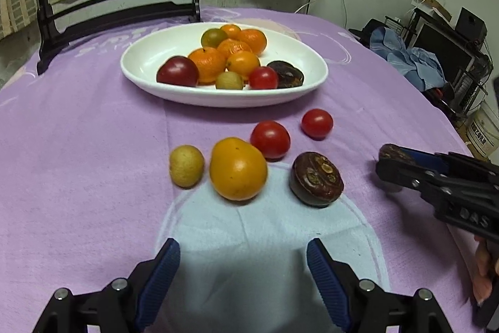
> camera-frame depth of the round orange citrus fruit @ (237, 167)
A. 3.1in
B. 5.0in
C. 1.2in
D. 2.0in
B.
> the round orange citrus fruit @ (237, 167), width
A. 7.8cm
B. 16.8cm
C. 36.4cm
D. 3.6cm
D.
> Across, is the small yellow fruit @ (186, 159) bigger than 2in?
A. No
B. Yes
A.
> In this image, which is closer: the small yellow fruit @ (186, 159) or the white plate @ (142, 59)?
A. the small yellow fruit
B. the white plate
A.
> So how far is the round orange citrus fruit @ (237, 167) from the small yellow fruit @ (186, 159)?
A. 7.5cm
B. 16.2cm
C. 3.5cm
C.
